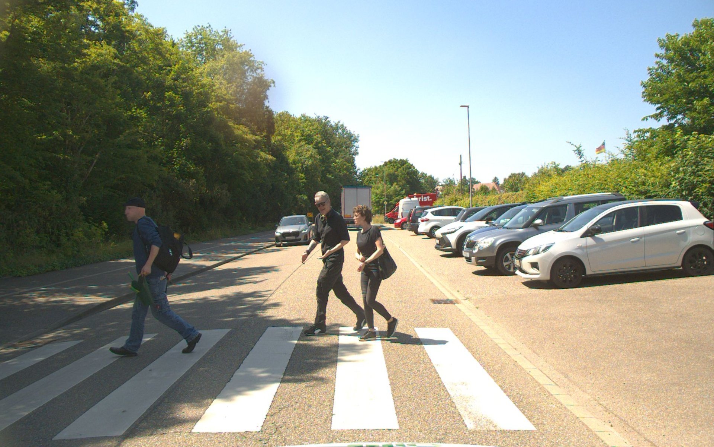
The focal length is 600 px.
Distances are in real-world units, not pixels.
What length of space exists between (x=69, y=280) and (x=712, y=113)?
76.8 feet

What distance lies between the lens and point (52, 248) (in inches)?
792

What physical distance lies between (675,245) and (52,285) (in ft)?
45.2

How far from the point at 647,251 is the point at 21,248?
1777 centimetres

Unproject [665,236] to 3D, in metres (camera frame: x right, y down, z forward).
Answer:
(5.73, 0.30, 11.34)

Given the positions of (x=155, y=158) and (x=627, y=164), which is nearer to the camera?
(x=627, y=164)

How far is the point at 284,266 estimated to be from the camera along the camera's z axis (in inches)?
719

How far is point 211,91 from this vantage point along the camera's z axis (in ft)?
153

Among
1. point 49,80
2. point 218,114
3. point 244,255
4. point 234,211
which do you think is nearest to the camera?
point 49,80

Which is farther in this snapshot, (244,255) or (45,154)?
(244,255)

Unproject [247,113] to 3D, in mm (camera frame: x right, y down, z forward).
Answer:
(-12080, -10638, 62938)

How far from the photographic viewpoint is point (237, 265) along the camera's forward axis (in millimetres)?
20310

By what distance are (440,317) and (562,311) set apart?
1813 mm

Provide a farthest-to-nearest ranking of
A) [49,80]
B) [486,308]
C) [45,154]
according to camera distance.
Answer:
[45,154]
[49,80]
[486,308]

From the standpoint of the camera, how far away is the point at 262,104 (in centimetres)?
6425

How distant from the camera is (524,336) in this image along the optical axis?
7587 millimetres

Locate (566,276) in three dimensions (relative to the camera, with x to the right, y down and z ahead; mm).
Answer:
(3899, 1023, 11486)

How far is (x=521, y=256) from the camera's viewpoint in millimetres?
12226

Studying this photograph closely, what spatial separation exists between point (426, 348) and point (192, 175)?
31528 millimetres

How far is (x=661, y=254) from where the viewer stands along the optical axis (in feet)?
37.2

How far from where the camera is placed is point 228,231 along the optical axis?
4298cm

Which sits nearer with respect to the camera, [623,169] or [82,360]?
[82,360]

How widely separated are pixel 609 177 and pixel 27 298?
17611mm
